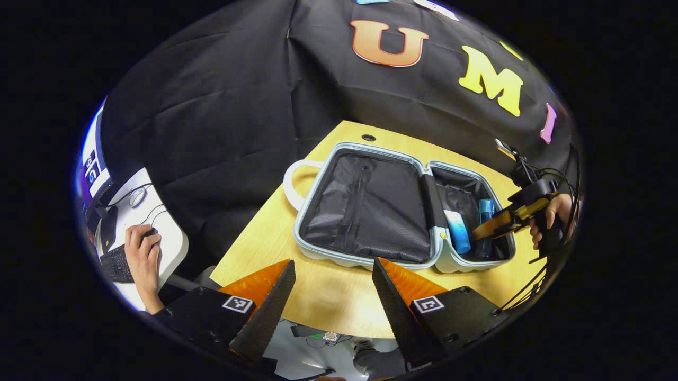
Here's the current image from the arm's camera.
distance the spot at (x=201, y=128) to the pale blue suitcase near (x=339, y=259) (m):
0.72
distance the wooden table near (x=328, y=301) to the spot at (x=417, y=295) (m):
0.16
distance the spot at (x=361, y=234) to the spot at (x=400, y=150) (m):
0.43
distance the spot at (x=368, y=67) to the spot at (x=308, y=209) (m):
0.66
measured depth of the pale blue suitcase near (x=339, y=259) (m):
0.20
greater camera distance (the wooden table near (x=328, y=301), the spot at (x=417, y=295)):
wooden table near (x=328, y=301)
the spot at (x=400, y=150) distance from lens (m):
0.55
